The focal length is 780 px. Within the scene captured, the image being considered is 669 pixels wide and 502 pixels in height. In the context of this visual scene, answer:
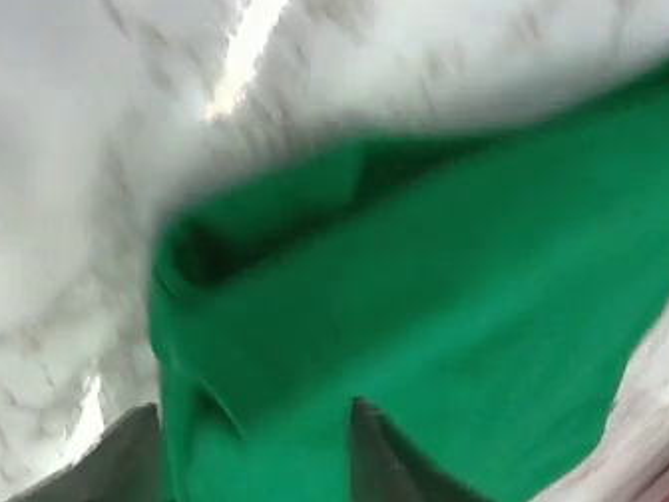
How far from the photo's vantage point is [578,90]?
0.790ft

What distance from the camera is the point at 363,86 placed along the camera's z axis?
19.1 cm

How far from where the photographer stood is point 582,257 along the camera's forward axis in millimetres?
220

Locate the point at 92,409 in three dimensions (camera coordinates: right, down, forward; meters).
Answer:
(-0.068, 0.044, 0.211)

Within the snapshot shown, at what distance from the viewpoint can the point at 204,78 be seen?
16.4 centimetres

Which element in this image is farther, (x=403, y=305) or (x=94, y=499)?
(x=403, y=305)

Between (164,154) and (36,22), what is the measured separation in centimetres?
4.2

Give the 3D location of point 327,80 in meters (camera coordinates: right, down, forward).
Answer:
(-0.002, -0.039, 0.183)

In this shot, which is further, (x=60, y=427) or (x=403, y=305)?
(x=60, y=427)

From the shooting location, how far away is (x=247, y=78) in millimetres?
170

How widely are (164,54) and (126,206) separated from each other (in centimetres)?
3.6

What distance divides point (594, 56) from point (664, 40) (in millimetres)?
30

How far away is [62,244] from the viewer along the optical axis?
0.556 ft

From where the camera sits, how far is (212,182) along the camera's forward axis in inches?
7.20

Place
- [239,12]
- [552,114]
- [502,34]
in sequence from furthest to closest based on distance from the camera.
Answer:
[552,114] → [502,34] → [239,12]

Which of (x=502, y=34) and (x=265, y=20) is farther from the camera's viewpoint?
(x=502, y=34)

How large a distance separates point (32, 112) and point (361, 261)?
0.263 feet

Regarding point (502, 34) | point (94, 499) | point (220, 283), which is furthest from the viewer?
point (502, 34)

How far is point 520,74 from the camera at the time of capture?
22.1 cm

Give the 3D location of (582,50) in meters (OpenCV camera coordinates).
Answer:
(0.068, -0.055, 0.230)

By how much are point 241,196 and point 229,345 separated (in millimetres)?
35

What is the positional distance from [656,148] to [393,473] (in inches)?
6.12

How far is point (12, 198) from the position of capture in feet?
0.51
